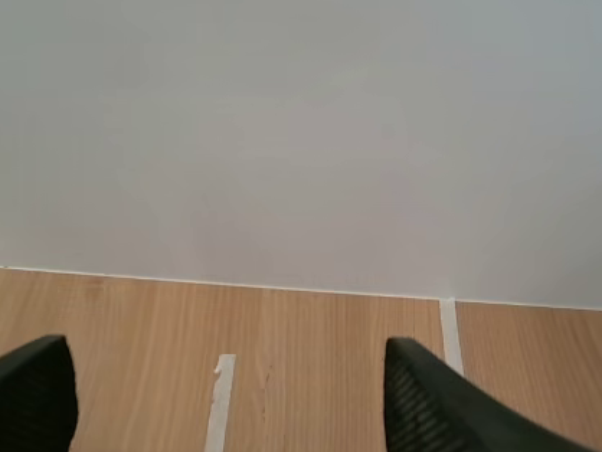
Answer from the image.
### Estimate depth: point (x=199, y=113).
Looking through the camera, point (x=199, y=113) is about 29.2 cm away.

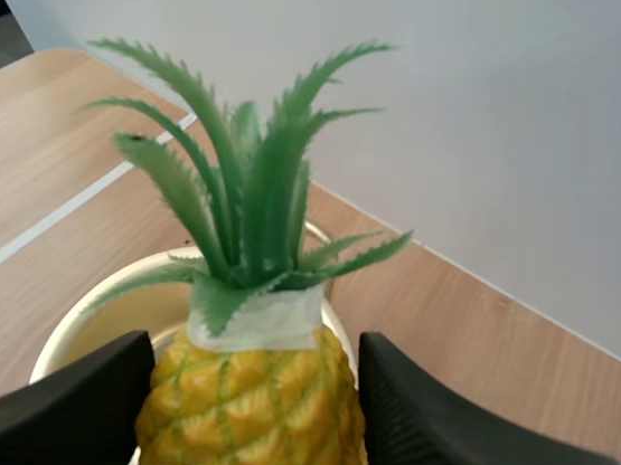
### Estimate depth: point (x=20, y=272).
Looking through the camera, point (x=20, y=272) is about 32.7 cm away.

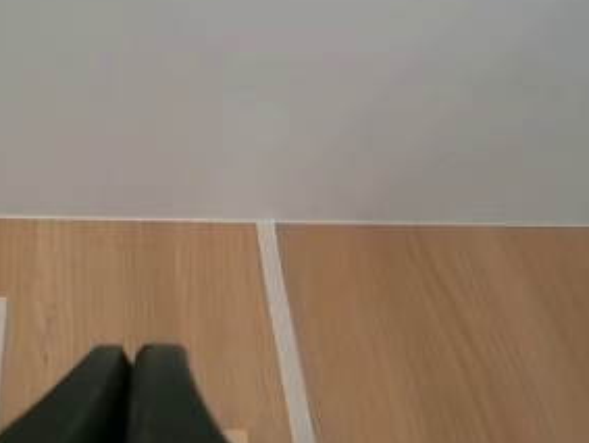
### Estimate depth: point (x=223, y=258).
Looking through the camera, point (x=223, y=258) is about 50.2 cm away.

